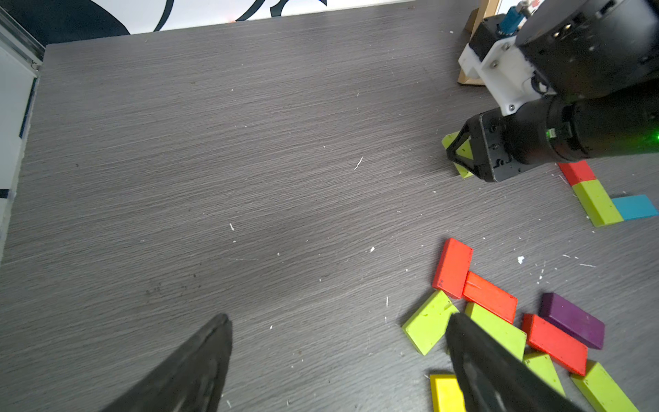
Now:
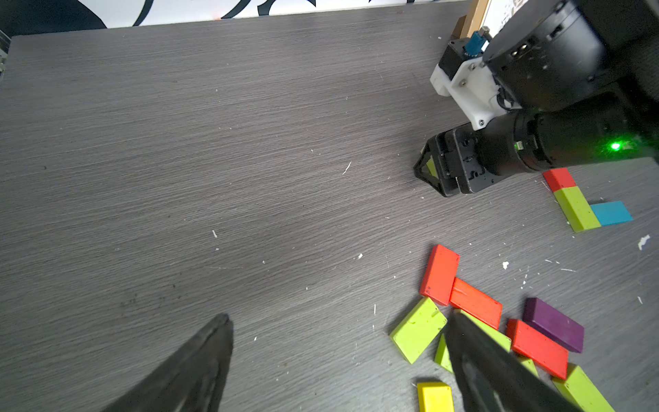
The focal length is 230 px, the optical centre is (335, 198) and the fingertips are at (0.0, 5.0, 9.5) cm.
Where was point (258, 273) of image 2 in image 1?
[273, 265]
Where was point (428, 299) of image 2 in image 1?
[441, 292]
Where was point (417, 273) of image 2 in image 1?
[429, 266]
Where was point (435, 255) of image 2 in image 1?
[447, 249]
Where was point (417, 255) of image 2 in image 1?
[430, 249]
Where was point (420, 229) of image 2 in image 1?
[432, 223]
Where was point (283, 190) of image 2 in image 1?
[296, 185]
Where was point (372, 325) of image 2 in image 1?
[385, 316]
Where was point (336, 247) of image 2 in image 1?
[348, 240]
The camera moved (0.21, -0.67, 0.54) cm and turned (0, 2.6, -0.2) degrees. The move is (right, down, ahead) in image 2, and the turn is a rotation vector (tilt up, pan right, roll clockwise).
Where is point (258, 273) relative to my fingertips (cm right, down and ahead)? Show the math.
In image 1: (273, 265)
Lens distortion: small
Corrected for the turn = (273, 265) rotated by (0, -2.6, 0.2) degrees = (261, 266)
Parallax in y = 266 - 273 = -7 px, too small to triangulate
Estimated depth: about 26.2 cm
Right of the camera: about -8.8 cm
Down from the camera: about 8.1 cm
Offset = (right, down, depth) - fingertips = (-8.8, 8.1, 26.2) - (0.0, 5.0, 9.5) = (-8.8, 3.1, 16.7) cm
Between the fingers? no
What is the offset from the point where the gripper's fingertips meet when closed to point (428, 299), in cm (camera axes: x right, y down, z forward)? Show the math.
In image 1: (441, 292)
Lens distortion: small
Corrected for the turn = (441, 292) rotated by (0, -2.6, 0.2) degrees = (428, 291)
Parallax in y = 291 - 299 = -8 px, too small to triangulate
Estimated depth: about 25.6 cm
Right of the camera: about 10.3 cm
Down from the camera: about 10.6 cm
Offset = (right, down, depth) - fingertips = (10.3, 10.6, 25.6) - (0.0, 5.0, 9.5) = (10.3, 5.6, 16.1) cm
Between the fingers? no
